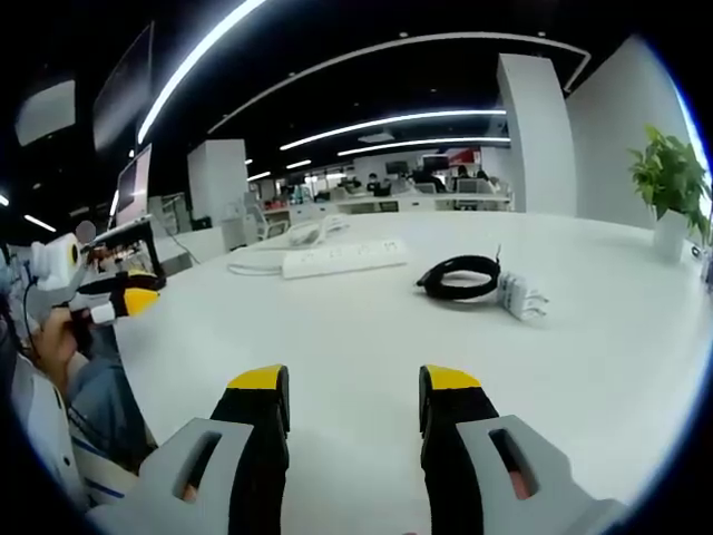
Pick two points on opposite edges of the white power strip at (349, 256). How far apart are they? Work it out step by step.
Actual size ≈ 20.8 cm
Endpoints: (282, 265), (407, 250)
Apparent size = √((407 − 282)² + (265 − 250)²) = 126 px
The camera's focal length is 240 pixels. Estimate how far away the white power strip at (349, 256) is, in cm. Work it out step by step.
Depth = focal length × actual size / apparent size = 240 × 20.8 / 126 = 39.6 cm
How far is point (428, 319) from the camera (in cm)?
22.2
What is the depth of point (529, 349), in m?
0.147
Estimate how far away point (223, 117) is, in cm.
314.1
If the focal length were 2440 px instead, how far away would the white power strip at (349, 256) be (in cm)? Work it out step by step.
Depth = focal length × actual size / apparent size = 2440 × 20.8 / 126 = 402.8 cm
